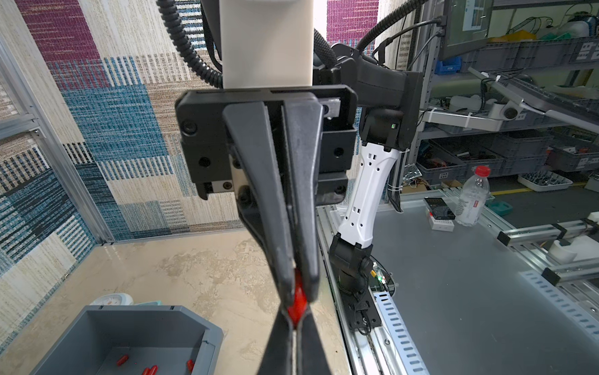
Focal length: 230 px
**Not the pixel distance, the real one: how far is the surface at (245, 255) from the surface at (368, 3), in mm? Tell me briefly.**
My estimate is 690 mm.

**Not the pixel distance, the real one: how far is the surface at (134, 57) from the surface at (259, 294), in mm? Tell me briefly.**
My estimate is 617 mm.

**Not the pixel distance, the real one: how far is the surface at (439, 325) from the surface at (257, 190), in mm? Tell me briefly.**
My estimate is 566 mm.

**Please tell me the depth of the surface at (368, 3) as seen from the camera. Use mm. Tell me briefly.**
That's 541 mm.

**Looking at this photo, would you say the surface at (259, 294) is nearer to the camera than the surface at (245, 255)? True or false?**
True

